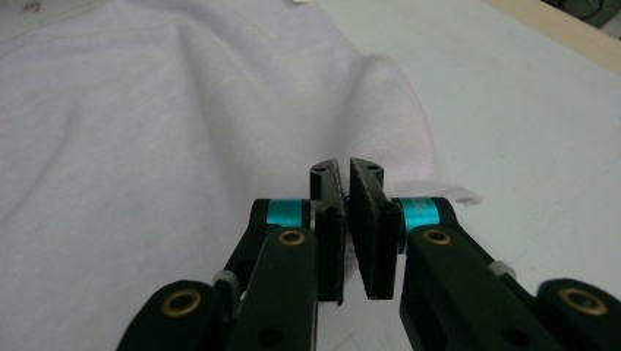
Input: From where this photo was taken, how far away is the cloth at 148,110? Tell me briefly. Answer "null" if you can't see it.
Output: About 9.0 in from the camera.
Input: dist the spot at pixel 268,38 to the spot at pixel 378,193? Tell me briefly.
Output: roughly 8.6 in
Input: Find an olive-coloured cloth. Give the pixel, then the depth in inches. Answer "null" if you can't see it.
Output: null
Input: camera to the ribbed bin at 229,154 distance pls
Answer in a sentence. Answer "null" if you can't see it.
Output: null
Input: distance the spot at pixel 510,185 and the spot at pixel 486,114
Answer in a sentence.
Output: I'd say 2.2 in.
